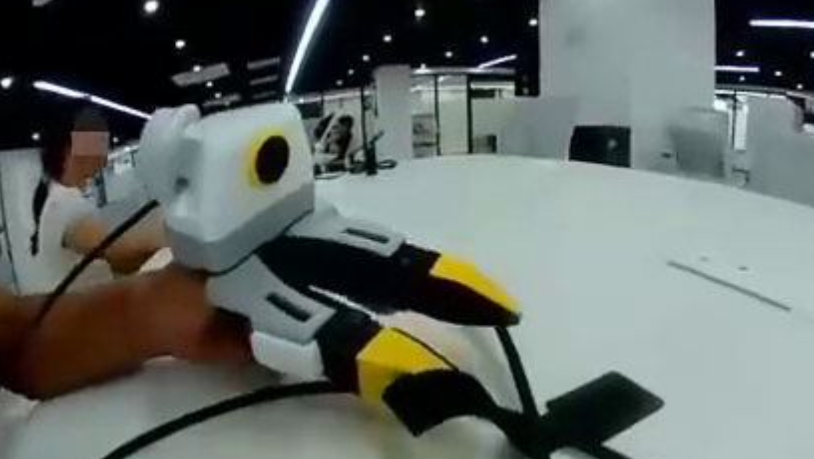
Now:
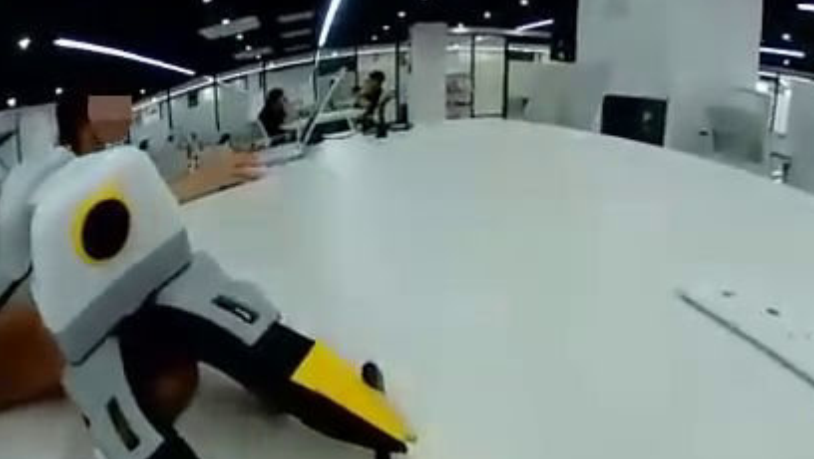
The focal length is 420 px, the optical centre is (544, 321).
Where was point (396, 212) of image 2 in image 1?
[419, 226]
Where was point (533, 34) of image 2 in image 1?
[494, 71]
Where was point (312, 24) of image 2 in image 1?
[279, 70]
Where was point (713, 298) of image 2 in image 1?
[696, 262]
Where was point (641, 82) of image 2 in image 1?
[603, 111]
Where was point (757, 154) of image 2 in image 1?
[719, 170]
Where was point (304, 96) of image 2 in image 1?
hidden
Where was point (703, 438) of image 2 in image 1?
[707, 334]
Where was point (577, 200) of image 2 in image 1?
[571, 211]
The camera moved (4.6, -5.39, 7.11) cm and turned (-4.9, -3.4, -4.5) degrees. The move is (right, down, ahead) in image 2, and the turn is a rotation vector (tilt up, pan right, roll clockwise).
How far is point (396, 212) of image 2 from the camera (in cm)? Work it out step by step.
In image 1: (419, 226)
Lens distortion: too large to triangulate
Depth by eye ≈ 42.7 cm
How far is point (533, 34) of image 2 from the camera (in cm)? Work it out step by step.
In image 1: (494, 71)
Lens distortion: too large to triangulate
Depth by eye ≈ 492.7 cm
